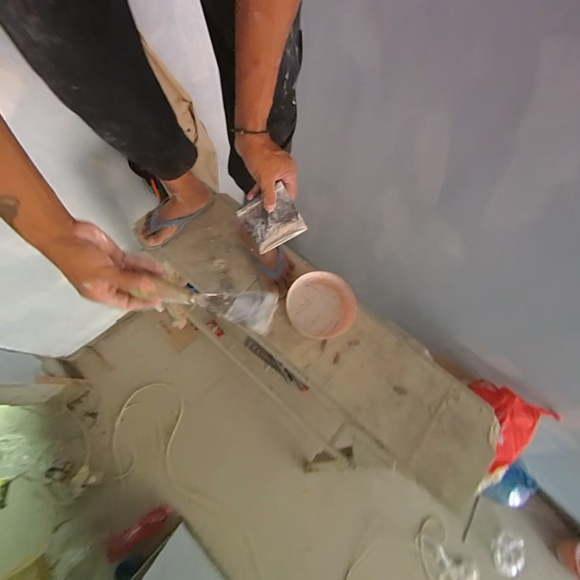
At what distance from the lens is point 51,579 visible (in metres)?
1.368

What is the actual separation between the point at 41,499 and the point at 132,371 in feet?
2.484

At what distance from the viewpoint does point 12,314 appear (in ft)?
3.949

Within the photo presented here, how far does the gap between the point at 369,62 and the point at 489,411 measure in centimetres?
96.1

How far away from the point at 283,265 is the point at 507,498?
157.0 centimetres

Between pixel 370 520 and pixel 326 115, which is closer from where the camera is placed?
pixel 326 115

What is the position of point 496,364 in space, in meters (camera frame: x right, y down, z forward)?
(0.863, 0.312, 1.148)

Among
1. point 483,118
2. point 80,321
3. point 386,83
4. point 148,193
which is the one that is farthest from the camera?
point 80,321

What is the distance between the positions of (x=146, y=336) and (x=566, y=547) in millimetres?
2673

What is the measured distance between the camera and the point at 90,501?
4.727ft

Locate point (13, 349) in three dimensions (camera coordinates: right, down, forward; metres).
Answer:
(-1.298, 0.278, 1.290)

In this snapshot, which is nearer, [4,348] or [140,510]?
[4,348]

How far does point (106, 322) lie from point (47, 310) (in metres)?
0.389

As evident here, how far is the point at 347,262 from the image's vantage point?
1.341 meters

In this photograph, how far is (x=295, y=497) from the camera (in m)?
1.630

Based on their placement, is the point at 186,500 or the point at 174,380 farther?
the point at 174,380

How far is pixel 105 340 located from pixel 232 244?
143.0 centimetres

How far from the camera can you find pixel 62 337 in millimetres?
1504

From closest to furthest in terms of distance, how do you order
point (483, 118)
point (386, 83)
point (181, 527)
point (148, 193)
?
point (483, 118) < point (386, 83) < point (148, 193) < point (181, 527)

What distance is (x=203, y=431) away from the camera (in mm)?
1676

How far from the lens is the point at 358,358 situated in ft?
2.381

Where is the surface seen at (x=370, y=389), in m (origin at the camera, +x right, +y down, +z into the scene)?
(0.205, 0.252, 0.698)

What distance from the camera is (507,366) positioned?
3.642 ft
